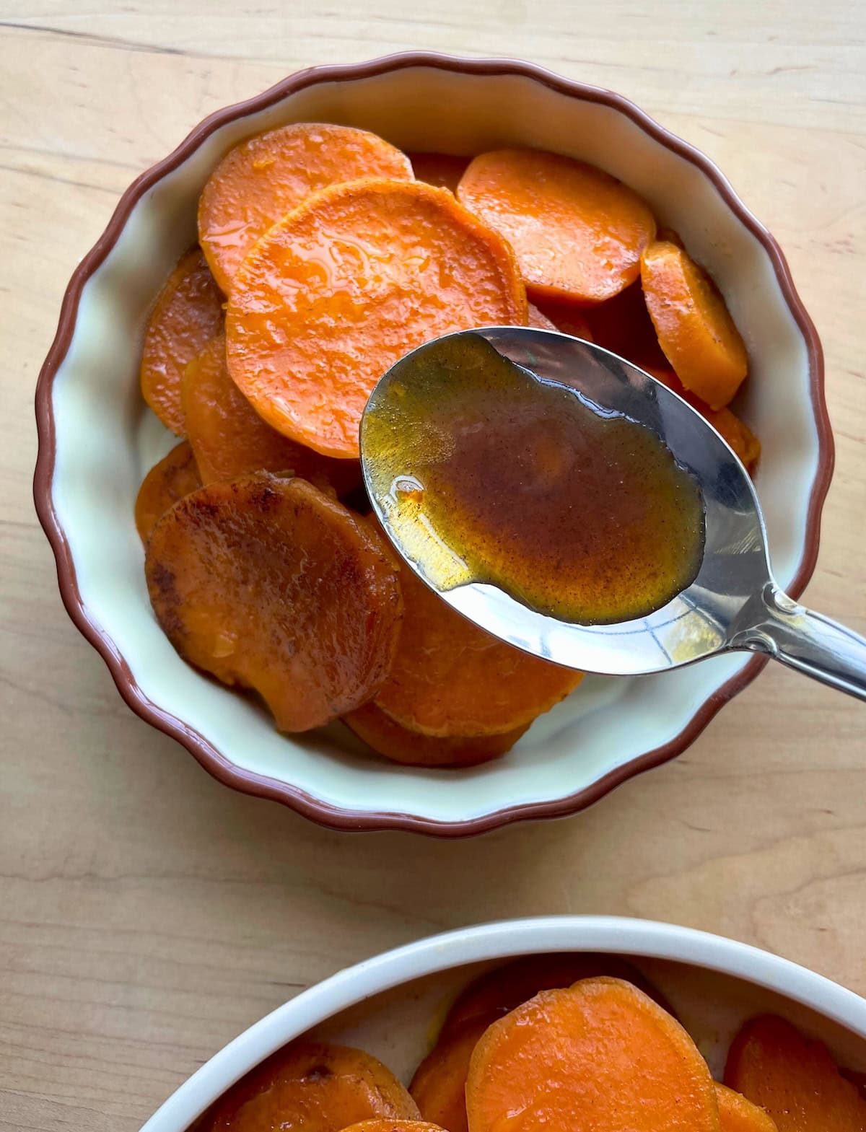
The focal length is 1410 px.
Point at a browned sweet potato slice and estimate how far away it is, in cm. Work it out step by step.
Position in the image: (278, 596)
Edges: (173, 507), (382, 682)
Apparent size = sqrt((382 - 173)^2 + (682 - 507)^2) = 273 px
Actual size: about 4.7 cm
Distance = focal length * actual size / apparent size = 1410 * 4.7 / 273 = 24.3 cm
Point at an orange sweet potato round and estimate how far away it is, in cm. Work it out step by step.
Position in the image: (358, 300)
Edges: (238, 386), (475, 218)
Apparent size = sqrt((475 - 238)^2 + (386 - 218)^2) = 291 px
Actual size: about 5.1 cm
Distance = focal length * actual size / apparent size = 1410 * 5.1 / 291 = 24.7 cm
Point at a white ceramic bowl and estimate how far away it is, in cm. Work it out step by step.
Position in the image: (131, 439)
Edges: (115, 677), (732, 190)
Apparent size = sqrt((732 - 115)^2 + (677 - 190)^2) = 786 px
Actual size: about 13.8 cm
Distance = focal length * actual size / apparent size = 1410 * 13.8 / 786 = 24.8 cm
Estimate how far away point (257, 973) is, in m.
0.258
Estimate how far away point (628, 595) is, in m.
0.236
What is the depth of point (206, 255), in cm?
25.5
